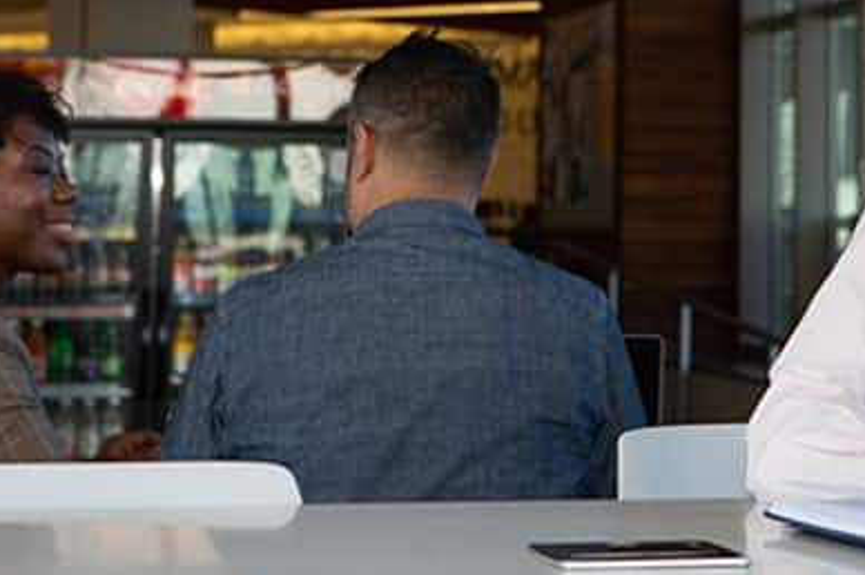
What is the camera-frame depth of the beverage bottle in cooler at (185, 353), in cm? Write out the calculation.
Edges: (191, 312), (175, 384)
True size parallel to the image plane ≈ 23.8 cm
Size in the image = √((191 − 175)² + (384 − 312)²) = 74 px
Focal length ≈ 2290 px
Distance = focal length × true size ÷ size in the image = 2290 × 23.8 ÷ 74 = 736.5 cm
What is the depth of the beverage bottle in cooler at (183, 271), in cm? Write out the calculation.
Edges: (183, 240), (183, 302)
True size parallel to the image plane ≈ 20.2 cm
Size in the image = 302 − 240 = 62 px
Distance = focal length × true size ÷ size in the image = 2290 × 20.2 ÷ 62 = 746.1 cm
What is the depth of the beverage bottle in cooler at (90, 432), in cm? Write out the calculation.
Edges: (100, 401), (88, 458)
True size parallel to the image plane ≈ 15.2 cm
Size in the image = √((100 − 88)² + (458 − 401)²) = 58 px
Distance = focal length × true size ÷ size in the image = 2290 × 15.2 ÷ 58 = 600.1 cm
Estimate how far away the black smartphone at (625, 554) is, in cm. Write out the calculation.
Edges: (534, 554), (745, 554)
True size parallel to the image plane ≈ 13.9 cm
Size in the image = 745 − 534 = 211 px
Distance = focal length × true size ÷ size in the image = 2290 × 13.9 ÷ 211 = 150.9 cm
